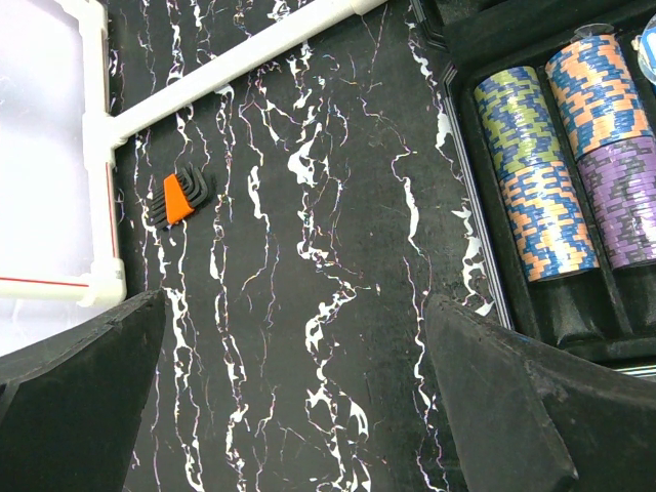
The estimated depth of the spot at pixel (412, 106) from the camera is 36.3cm.
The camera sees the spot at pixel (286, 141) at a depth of 41.2cm.
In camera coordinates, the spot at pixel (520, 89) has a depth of 28.5cm.
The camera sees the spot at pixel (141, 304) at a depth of 12.8cm.
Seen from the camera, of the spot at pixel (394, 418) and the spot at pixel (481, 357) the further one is the spot at pixel (394, 418).
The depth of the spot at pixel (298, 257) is 38.8cm.
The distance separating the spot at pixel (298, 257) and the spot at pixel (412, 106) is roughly 15.7cm.
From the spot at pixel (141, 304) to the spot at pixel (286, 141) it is 30.7cm.
